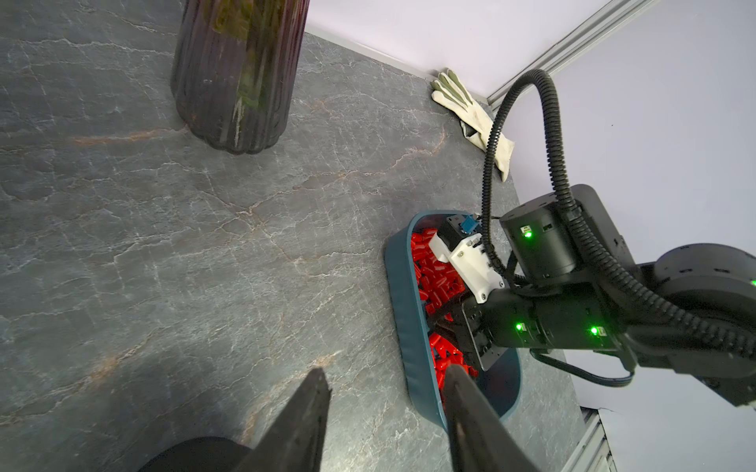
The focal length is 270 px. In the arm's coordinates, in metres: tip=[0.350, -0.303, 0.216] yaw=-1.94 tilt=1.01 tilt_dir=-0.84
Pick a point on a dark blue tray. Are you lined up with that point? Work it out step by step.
Dark blue tray: at (403, 310)
Where the gripper would land if lowered vertically: (256, 362)
Error right in the image ≈ 0.145 m
Error up in the image ≈ 0.049 m
Image right, in the arm's axes = (cos(yaw), sin(yaw)) = (cos(-1.94), sin(-1.94)) = (-0.361, -0.933)
Image up, in the arm's axes = (-sin(yaw), cos(yaw)) = (0.933, -0.361)
Move = error right × image right + error up × image up = 0.145 × (-0.361, -0.933) + 0.049 × (0.933, -0.361) = (-0.007, -0.153) m
Target = tip + move = (0.350, -0.303) + (-0.007, -0.153) = (0.343, -0.456) m
Length of the move = √((-0.007)² + (-0.153)²) = 0.153 m
Lined up (within 0.02 m)? 0.153 ≥ 0.02, so no
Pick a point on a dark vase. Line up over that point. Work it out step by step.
Dark vase: at (232, 77)
Where the gripper would land if lowered vertically: (256, 362)
Error right in the image ≈ -0.069 m
Error up in the image ≈ 0.201 m
Image right, in the arm's axes = (cos(yaw), sin(yaw)) = (cos(-1.94), sin(-1.94)) = (-0.361, -0.933)
Image up, in the arm's axes = (-sin(yaw), cos(yaw)) = (0.933, -0.361)
Move = error right × image right + error up × image up = -0.069 × (-0.361, -0.933) + 0.201 × (0.933, -0.361) = (0.212, -0.008) m
Target = tip + move = (0.350, -0.303) + (0.212, -0.008) = (0.562, -0.311) m
Length of the move = √(0.212² + (-0.008)²) = 0.212 m
Lined up before moving (within 0.02 m)? 0.212 ≥ 0.02, so no
